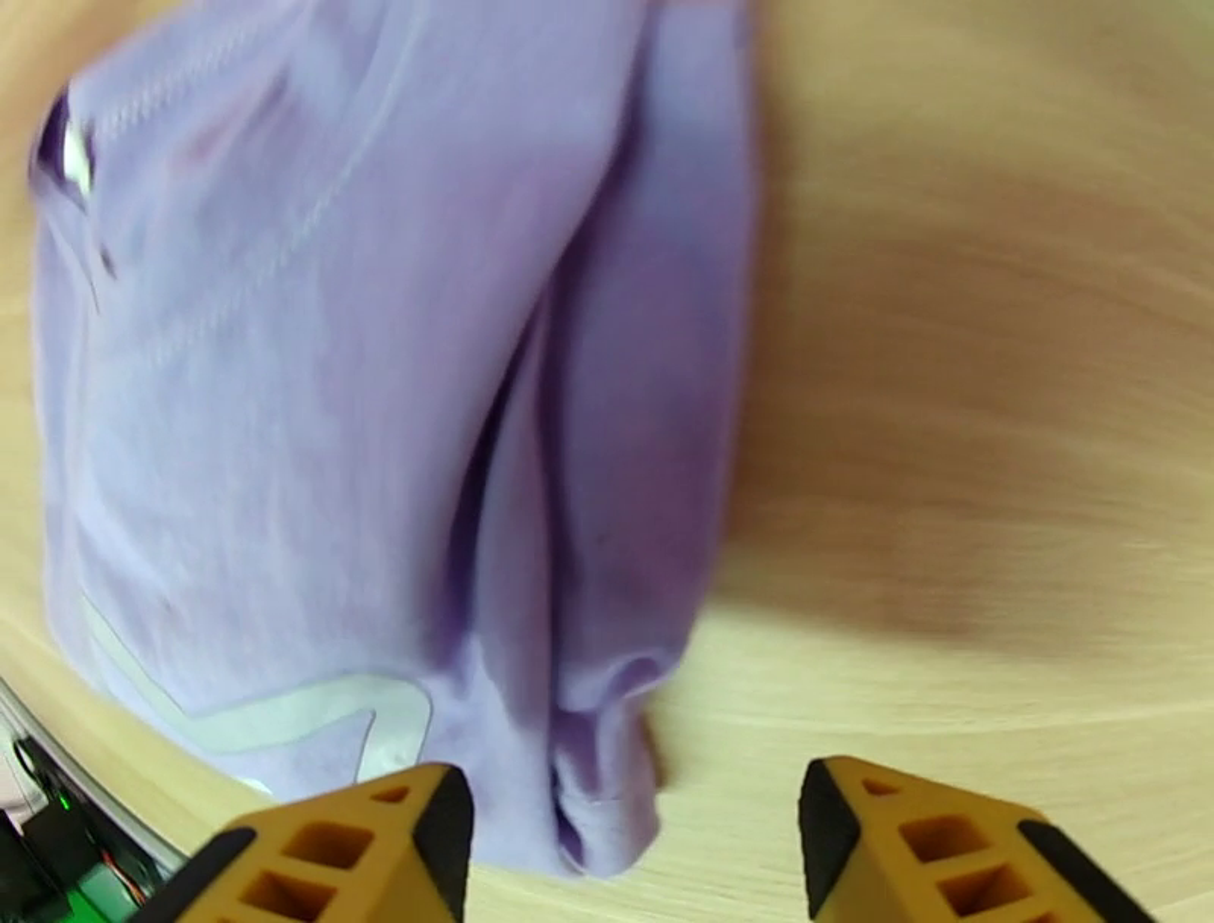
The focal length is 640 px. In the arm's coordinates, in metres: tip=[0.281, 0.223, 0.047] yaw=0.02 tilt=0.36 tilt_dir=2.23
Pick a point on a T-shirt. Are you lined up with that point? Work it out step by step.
T-shirt: at (389, 280)
Where the gripper would land: (676, 684)
Offset right in the picture ~ -0.055 m
Offset up in the picture ~ 0.081 m
Picture right, in the arm's axes = (cos(yaw), sin(yaw)) = (cos(0.02), sin(0.02)) = (1.000, 0.020)
Picture up, in the arm's axes = (-sin(yaw), cos(yaw)) = (-0.020, 1.000)
Move = offset right * picture right + offset up * picture up = -0.055 * (1.000, 0.020) + 0.081 * (-0.020, 1.000) = (-0.057, 0.080) m
Goal = tip + move = (0.281, 0.223) + (-0.057, 0.080) = (0.224, 0.303) m
Length of the move = sqrt((-0.057)**2 + 0.080**2) = 0.098 m
Lined up (within 0.02 m)? 0.098 >= 0.02, so no
